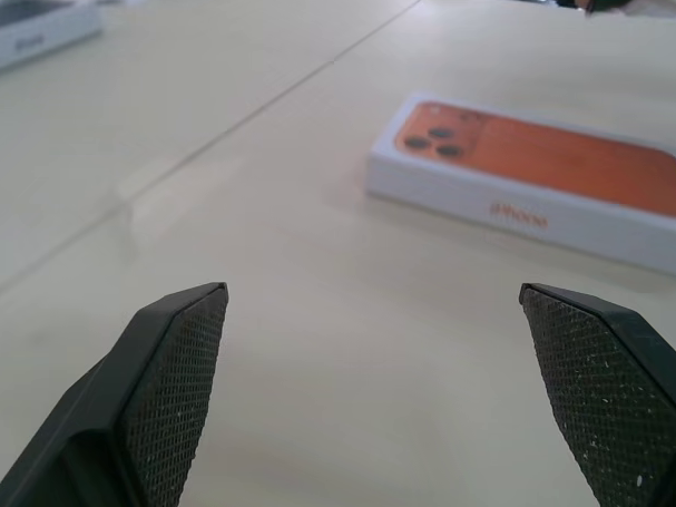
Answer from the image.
Query: How much more depth does the point at [296, 91] have than the point at [542, 197]?
Result: 5.5 in more distance.
Query: How much more depth does the point at [603, 217] have than the point at [576, 447]?
Result: 5.7 in more distance.
Query: How much more depth does the point at [569, 208] have than the point at [585, 470]?
Result: 6.0 in more distance.
Query: Could you estimate how far the point at [179, 296] is from the camera?
Result: The camera is 3.4 in from the point at [179, 296].
Query: Estimate the real-world distance between the point at [179, 296] and the point at [296, 91].
Result: The distance is about 12.5 in.
Query: Roughly how far is the point at [542, 197] from the point at [585, 470] in the actual scene?
Result: Close to 7.1 in.
Query: Give an estimate of the distance between the point at [603, 217] and the point at [569, 208].
Result: Around 0.7 in.
